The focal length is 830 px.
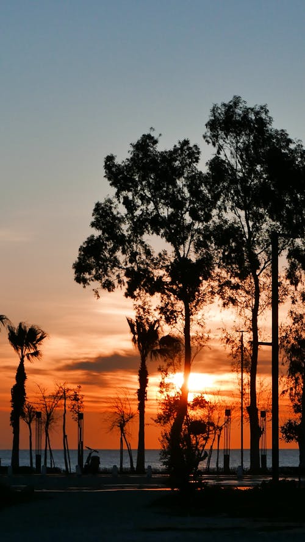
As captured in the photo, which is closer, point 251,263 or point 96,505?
point 96,505

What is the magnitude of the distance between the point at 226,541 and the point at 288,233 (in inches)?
1322

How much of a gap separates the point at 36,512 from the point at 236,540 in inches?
337

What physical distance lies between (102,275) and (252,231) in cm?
941

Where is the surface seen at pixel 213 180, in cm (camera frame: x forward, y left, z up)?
(4959, -363, 544)

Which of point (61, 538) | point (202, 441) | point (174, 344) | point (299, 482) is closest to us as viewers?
point (61, 538)

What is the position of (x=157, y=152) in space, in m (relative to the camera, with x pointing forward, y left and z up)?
(50.38, -0.32, 7.20)

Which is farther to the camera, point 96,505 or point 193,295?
point 193,295

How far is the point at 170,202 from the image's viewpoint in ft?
162

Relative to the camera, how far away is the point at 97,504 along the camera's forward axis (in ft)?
86.4

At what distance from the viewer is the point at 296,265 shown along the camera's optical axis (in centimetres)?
4962

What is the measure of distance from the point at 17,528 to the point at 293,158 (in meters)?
34.5

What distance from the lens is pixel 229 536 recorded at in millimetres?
17750

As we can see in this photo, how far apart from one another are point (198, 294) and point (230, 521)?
2757cm

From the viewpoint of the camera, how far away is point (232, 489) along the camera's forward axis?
27.2m

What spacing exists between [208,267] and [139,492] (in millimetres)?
19486

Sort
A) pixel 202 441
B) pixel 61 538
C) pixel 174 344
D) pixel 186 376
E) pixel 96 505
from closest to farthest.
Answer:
pixel 61 538 → pixel 96 505 → pixel 202 441 → pixel 186 376 → pixel 174 344

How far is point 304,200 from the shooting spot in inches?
1951

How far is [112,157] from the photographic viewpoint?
50.9 meters

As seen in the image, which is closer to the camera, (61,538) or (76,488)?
(61,538)

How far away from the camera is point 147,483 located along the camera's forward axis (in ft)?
140

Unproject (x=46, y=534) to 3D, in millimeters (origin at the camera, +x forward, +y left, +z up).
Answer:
(18578, 2373, -5910)

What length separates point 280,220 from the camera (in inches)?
1951
